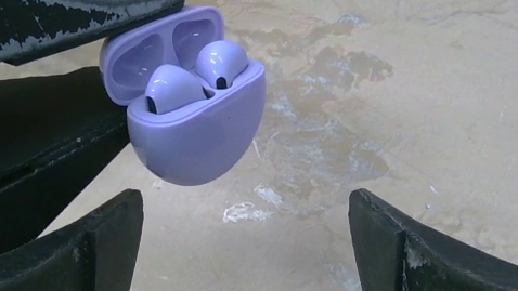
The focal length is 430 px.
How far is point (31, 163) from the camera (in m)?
0.105
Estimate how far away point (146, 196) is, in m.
0.300
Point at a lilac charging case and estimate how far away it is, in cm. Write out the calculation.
Position in the image: (190, 145)
Opposite edges: (158, 21), (228, 170)
Apparent span = √((228 - 158)² + (170 - 21)²) = 165 px
Physical span ≈ 4.9 cm
Distance from the camera = focal length × physical span / apparent span = 430 × 4.9 / 165 = 12.8 cm
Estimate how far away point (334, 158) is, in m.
0.297
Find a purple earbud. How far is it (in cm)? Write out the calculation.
Position in the image: (223, 61)
Opposite edges: (205, 45), (237, 77)
Apparent span = √((237 - 205)² + (77 - 45)²) = 45 px
Physical span ≈ 1.3 cm
Distance from the camera = focal length × physical span / apparent span = 430 × 1.3 / 45 = 12.4 cm
